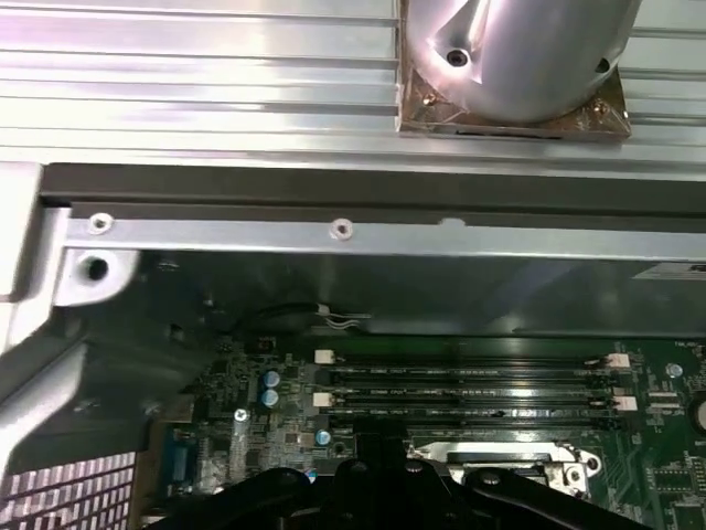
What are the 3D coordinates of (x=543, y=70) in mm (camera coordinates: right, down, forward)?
(116, -122, 263)

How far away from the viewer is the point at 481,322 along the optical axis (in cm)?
21.6

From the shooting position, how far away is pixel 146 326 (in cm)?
12.5

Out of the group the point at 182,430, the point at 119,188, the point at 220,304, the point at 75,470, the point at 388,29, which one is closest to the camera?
the point at 119,188

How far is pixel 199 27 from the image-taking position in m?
0.326

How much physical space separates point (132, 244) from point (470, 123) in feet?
0.861

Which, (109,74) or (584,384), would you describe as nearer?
(584,384)

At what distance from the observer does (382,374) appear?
229mm

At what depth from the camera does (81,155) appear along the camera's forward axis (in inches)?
11.08

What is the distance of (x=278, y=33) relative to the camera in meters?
0.327

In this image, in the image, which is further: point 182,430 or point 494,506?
point 182,430

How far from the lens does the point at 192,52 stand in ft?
1.046

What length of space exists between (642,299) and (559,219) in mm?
103

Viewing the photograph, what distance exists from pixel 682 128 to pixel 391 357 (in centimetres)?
27.4

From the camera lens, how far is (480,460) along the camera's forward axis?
0.216 m

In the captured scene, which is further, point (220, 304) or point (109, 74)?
point (109, 74)

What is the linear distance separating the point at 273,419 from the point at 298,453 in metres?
0.021

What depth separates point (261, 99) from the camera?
0.309 meters

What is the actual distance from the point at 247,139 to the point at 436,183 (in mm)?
231

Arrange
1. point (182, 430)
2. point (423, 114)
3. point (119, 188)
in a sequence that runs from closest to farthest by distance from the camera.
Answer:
point (119, 188) < point (182, 430) < point (423, 114)

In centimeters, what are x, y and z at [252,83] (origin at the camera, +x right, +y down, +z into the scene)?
(-7.3, -13.5, 31.3)

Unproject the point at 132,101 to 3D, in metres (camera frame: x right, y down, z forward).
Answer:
(-0.155, -0.119, 0.304)

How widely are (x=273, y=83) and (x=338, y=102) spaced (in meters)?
0.049
